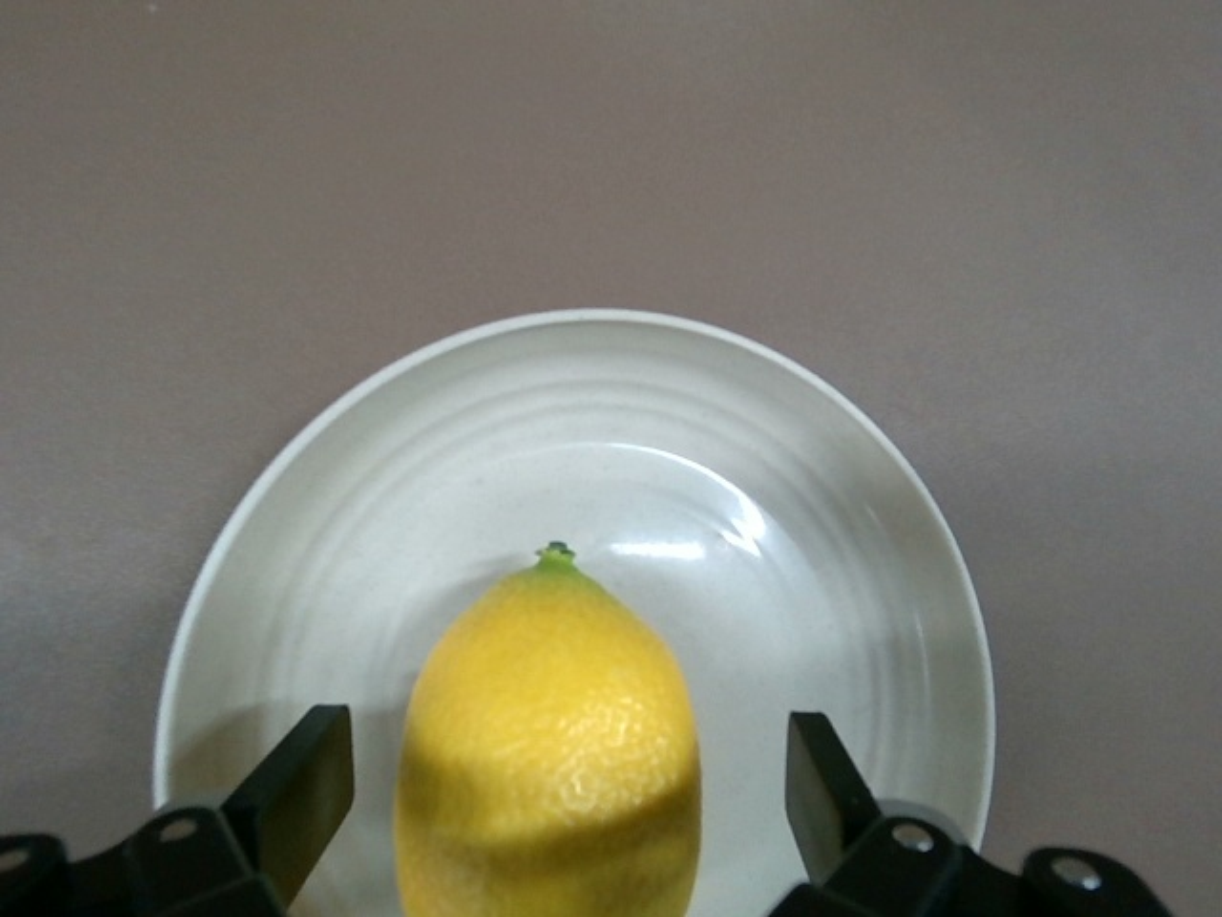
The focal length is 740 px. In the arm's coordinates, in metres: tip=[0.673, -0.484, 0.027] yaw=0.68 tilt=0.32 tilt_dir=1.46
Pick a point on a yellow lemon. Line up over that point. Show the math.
Yellow lemon: pixel (550, 757)
Spot straight below the gripper: (570, 746)
Offset right in the picture ≈ -0.009 m
Offset up in the picture ≈ 0.007 m
Picture right, in the arm's axes = (cos(yaw), sin(yaw)) = (cos(0.68), sin(0.68)) = (0.778, 0.629)
Picture up, in the arm's axes = (-sin(yaw), cos(yaw)) = (-0.629, 0.778)
Move = offset right × picture right + offset up × picture up = -0.009 × (0.778, 0.629) + 0.007 × (-0.629, 0.778) = (-0.011, 0.000) m
Goal = tip + move = (0.673, -0.484) + (-0.011, 0.000) = (0.662, -0.484) m
Length of the move = √((-0.011)² + 0.000²) = 0.011 m
Lined up before moving (within 0.02 m)? 0.011 < 0.02, so yes
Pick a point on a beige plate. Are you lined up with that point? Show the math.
Beige plate: pixel (879, 575)
Spot straight below the gripper: (570, 746)
Offset right in the picture ≈ 0.087 m
Offset up in the picture ≈ 0.035 m
Picture right, in the arm's axes = (cos(yaw), sin(yaw)) = (cos(0.68), sin(0.68)) = (0.778, 0.629)
Picture up, in the arm's axes = (-sin(yaw), cos(yaw)) = (-0.629, 0.778)
Move = offset right × picture right + offset up × picture up = 0.087 × (0.778, 0.629) + 0.035 × (-0.629, 0.778) = (0.046, 0.082) m
Goal = tip + move = (0.673, -0.484) + (0.046, 0.082) = (0.719, -0.402) m
Length of the move = √(0.046² + 0.082²) = 0.094 m
Lined up (within 0.02 m)? 0.094 ≥ 0.02, so no
